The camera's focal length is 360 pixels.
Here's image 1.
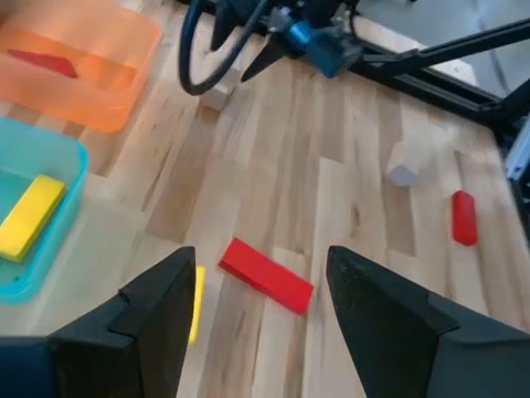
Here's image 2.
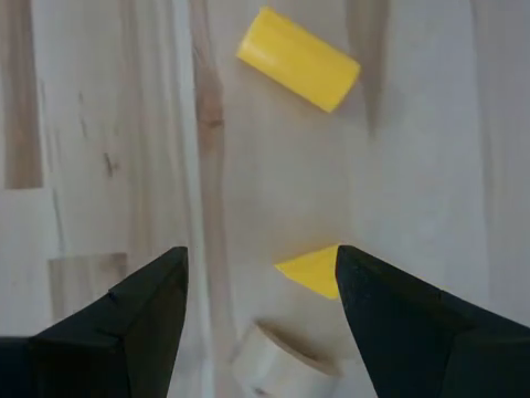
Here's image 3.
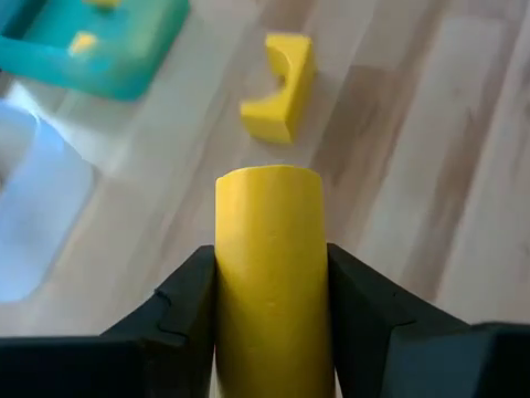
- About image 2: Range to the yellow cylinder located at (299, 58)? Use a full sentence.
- From the lens, the yellow cylinder located at (299, 58) is about 18.7cm away.
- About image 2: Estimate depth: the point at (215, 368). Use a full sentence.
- The depth at the point at (215, 368) is 20.4cm.
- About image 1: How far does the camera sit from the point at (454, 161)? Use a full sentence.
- From where the picture was taken, the point at (454, 161) is about 55.9cm away.
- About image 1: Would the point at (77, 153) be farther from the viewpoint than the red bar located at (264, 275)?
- No.
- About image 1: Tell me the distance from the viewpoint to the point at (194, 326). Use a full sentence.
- The point at (194, 326) has a depth from the camera of 28.5cm.
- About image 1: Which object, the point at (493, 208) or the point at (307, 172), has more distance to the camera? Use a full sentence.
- Of the point at (493, 208) and the point at (307, 172), the one with the larger depth is the point at (493, 208).
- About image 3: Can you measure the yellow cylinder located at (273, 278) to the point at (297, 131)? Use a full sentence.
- The actual distance between the yellow cylinder located at (273, 278) and the point at (297, 131) is close to 16.3cm.
